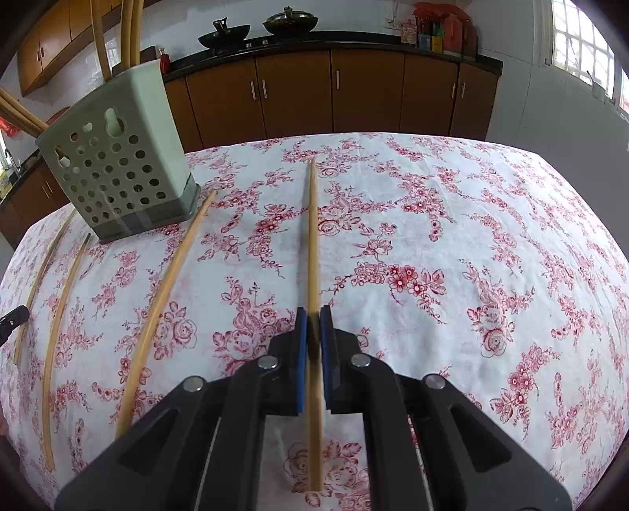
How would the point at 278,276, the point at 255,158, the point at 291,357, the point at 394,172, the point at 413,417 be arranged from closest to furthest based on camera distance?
the point at 413,417 < the point at 291,357 < the point at 278,276 < the point at 394,172 < the point at 255,158

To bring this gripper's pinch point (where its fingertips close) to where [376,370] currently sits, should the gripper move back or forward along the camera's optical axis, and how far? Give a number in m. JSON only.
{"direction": "back", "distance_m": 0.056}

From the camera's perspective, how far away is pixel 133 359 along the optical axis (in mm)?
110

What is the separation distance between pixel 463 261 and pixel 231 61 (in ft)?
4.24

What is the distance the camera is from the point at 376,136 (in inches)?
11.26

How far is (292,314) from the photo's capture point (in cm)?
13.2

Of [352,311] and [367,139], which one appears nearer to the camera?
[352,311]

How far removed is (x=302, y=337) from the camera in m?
0.10

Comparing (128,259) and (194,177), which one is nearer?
(128,259)

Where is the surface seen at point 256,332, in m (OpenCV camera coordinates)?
(-0.031, 0.042, 0.126)

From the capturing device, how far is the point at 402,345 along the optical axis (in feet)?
0.38

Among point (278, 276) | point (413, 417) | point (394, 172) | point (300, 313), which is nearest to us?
point (413, 417)

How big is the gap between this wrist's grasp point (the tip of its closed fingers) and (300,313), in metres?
0.02

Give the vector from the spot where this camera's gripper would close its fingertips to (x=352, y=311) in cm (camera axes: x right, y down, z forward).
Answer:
(2.1, -0.6, 0.2)

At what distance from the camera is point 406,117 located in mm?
1193

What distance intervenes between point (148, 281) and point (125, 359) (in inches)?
2.47

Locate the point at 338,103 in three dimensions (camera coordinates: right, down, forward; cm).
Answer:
(13.3, -82.6, 111.1)

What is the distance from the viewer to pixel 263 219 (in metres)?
0.19

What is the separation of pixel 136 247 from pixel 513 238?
13.38 inches

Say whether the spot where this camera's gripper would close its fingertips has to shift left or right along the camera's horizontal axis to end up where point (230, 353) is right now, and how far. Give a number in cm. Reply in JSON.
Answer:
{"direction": "left", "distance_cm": 4.6}

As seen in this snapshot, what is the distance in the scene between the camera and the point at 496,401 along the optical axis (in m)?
0.09

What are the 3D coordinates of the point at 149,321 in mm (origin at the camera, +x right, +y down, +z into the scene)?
(-106, 42, 126)

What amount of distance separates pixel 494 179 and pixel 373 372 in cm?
28.8

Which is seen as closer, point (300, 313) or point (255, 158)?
point (300, 313)

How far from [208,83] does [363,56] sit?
0.80m

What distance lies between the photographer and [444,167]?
9.31 inches

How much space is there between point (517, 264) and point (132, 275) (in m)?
0.31
